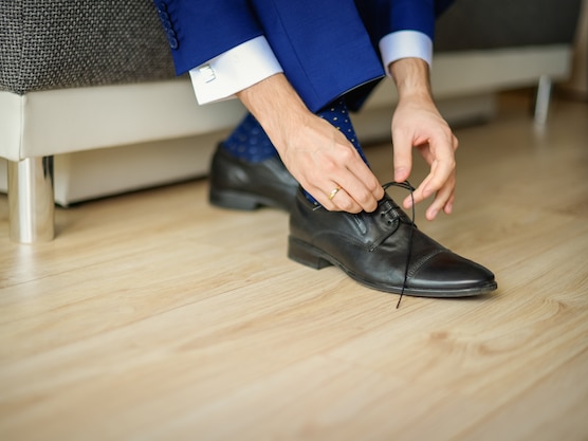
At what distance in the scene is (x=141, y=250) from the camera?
1047 millimetres

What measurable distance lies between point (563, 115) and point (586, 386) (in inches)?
79.7

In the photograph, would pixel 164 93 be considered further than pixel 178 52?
Yes

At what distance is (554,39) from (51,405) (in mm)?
2095

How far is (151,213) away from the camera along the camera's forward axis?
124 cm

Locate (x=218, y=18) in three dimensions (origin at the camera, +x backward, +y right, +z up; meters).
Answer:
(-0.85, -0.09, 0.23)

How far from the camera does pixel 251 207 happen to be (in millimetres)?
1253

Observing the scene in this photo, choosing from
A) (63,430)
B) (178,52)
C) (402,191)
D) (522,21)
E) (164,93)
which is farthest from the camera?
(522,21)

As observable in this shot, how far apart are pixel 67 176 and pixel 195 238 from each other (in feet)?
0.80

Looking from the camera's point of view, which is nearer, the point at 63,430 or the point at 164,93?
the point at 63,430

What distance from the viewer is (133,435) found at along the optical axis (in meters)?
0.57

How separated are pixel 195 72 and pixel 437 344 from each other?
44cm

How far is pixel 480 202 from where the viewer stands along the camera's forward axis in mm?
1358

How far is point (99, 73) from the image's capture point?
1042mm

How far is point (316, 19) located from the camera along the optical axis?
0.88 m

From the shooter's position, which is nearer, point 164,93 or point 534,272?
point 534,272

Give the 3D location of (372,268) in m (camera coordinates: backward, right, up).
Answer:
(-0.90, 0.09, -0.06)

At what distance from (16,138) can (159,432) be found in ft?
1.77

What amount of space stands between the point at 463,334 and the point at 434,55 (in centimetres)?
120

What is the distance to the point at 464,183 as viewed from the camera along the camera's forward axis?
1.51 m

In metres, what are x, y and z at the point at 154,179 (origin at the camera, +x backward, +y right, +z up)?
(-1.36, -0.25, 0.07)

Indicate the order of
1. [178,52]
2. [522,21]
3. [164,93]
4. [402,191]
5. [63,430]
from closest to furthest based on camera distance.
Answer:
[63,430]
[178,52]
[164,93]
[402,191]
[522,21]

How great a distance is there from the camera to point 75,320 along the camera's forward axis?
31.0 inches
